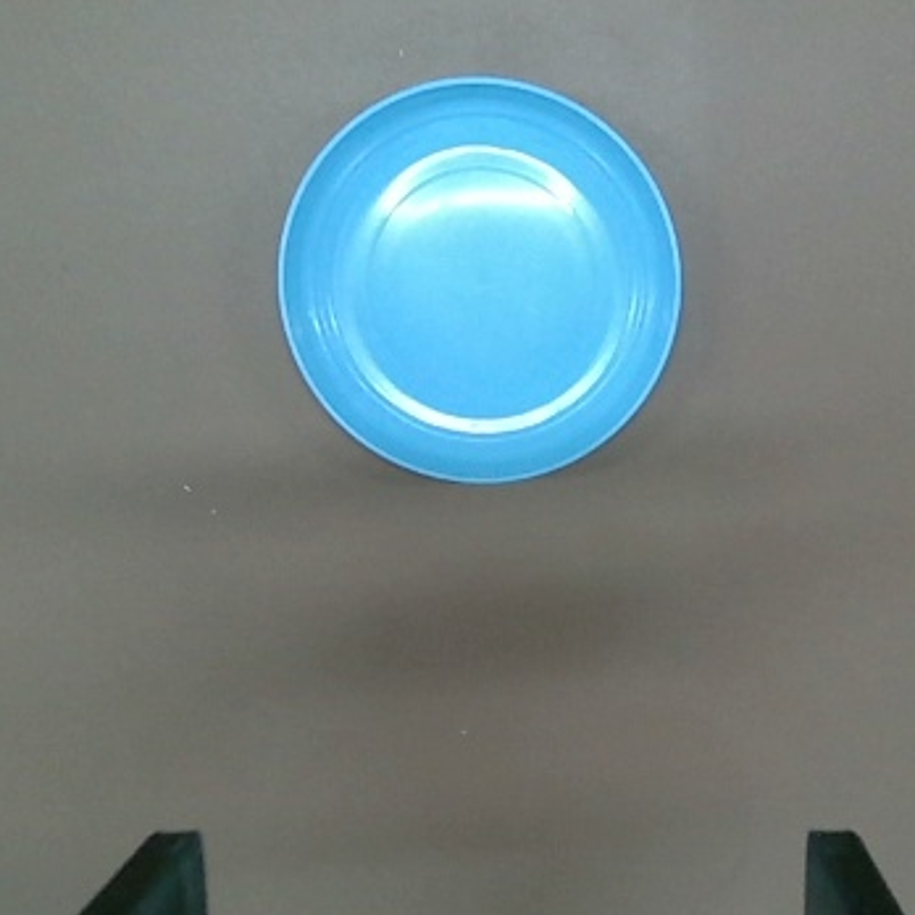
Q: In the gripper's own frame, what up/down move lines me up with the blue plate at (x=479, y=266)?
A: 13.3 cm up
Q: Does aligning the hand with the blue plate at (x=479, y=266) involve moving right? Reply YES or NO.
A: NO
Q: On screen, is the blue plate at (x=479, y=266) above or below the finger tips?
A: Above
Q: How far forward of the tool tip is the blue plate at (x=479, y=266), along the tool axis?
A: Approx. 36.4 cm
